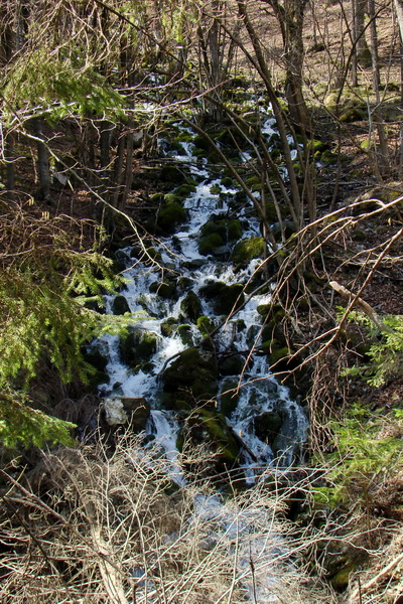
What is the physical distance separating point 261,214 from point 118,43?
429 centimetres

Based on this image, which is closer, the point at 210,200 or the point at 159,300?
the point at 159,300

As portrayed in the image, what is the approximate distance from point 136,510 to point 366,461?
86.1 inches

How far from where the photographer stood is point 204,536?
16.5ft

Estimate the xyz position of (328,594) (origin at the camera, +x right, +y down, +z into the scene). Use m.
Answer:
(1.26, 2.90, 5.19)

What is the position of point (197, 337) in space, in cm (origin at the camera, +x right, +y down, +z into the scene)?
(-7, 70, 1031)

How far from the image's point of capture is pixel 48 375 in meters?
7.55

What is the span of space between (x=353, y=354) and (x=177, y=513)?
4.49m

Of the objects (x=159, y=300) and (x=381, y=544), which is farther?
(x=159, y=300)

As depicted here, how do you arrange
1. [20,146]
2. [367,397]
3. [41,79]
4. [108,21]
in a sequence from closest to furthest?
1. [41,79]
2. [108,21]
3. [367,397]
4. [20,146]

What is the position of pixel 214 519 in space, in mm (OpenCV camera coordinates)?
(128, 2218, 5336)

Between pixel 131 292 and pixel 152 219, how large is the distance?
109 inches

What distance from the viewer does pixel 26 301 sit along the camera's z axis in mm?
4043

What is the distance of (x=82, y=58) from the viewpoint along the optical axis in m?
4.30

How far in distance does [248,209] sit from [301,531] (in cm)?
994

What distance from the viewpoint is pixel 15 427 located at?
12.8ft

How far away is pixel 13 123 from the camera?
421 cm

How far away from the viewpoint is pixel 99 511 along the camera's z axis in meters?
5.04

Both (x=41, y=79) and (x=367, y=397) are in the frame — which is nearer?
(x=41, y=79)

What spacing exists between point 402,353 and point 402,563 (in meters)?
2.14

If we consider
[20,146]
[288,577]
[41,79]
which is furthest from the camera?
[20,146]

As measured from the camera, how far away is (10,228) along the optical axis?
4242 mm

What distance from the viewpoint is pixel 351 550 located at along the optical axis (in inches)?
221
